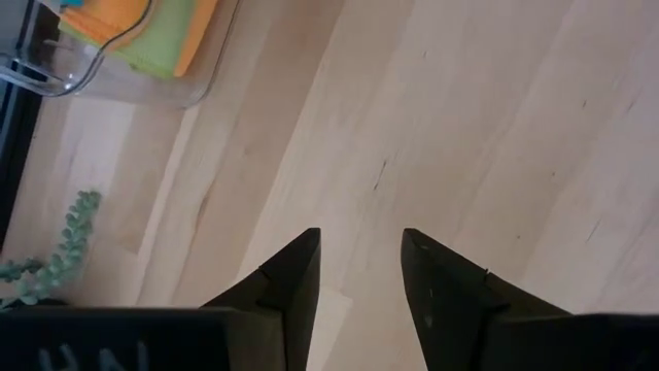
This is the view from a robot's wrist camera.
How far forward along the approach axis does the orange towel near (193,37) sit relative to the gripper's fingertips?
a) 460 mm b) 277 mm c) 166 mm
c

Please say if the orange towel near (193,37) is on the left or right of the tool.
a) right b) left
b

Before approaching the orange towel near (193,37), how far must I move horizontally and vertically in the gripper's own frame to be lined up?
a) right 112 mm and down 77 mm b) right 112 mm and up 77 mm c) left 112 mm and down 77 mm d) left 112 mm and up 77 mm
d

